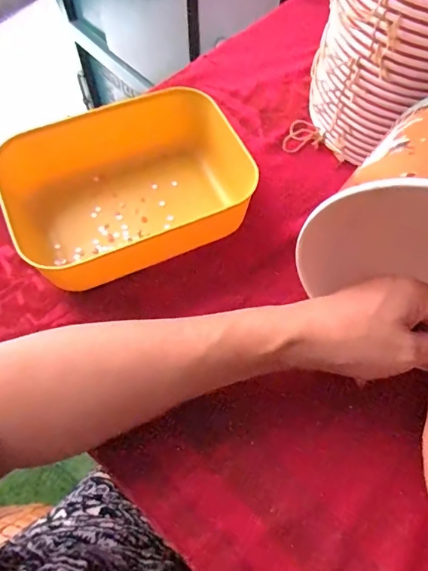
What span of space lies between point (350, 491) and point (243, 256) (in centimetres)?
23.8

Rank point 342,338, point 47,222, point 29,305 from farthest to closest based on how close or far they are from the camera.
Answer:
1. point 47,222
2. point 29,305
3. point 342,338

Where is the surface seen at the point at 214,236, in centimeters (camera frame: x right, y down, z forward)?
(0.0, -4.1, 37.3)

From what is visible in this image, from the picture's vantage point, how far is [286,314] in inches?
10.96

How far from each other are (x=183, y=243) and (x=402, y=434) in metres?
0.213

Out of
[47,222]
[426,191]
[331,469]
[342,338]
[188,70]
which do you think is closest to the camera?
[426,191]

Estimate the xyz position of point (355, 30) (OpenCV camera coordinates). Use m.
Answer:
(0.110, -0.199, 0.345)

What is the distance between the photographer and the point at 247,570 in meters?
0.273

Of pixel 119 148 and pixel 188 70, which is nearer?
pixel 119 148

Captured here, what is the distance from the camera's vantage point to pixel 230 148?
369mm

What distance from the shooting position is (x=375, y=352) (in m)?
0.263

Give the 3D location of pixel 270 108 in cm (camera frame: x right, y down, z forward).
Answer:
(6.0, -18.8, 46.9)

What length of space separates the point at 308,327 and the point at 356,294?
4.1 centimetres

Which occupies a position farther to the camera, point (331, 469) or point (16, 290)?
point (16, 290)

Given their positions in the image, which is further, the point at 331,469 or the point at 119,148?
the point at 119,148

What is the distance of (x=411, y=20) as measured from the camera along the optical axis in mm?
308

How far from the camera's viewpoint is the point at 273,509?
0.288 metres

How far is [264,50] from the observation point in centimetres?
51.3

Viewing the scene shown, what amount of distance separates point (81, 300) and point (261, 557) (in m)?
0.230

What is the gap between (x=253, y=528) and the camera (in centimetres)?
28.3

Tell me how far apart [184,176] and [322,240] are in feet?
0.593

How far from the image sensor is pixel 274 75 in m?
0.496

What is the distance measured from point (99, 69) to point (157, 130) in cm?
107.2
